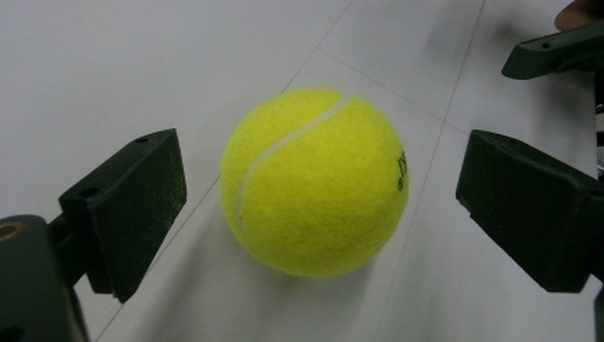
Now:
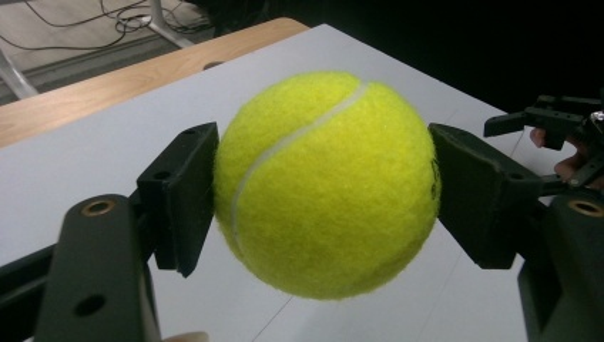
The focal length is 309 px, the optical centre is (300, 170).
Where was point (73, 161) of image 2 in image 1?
out of view
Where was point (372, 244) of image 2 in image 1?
moved
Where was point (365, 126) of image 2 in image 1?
moved
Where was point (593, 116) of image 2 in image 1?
out of view
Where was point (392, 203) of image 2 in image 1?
moved
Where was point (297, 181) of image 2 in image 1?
moved
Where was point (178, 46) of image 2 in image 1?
out of view
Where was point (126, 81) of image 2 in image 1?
out of view
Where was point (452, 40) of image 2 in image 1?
out of view
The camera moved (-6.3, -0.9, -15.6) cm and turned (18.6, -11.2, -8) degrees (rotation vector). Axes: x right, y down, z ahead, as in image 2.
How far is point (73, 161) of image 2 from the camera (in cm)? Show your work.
Same point in image 1: out of view, so can't triangulate
Estimated depth ≈ 29.8 cm
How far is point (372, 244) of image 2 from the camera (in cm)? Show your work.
Same point in image 1: it moved, so can't triangulate
Estimated depth ≈ 7.9 cm
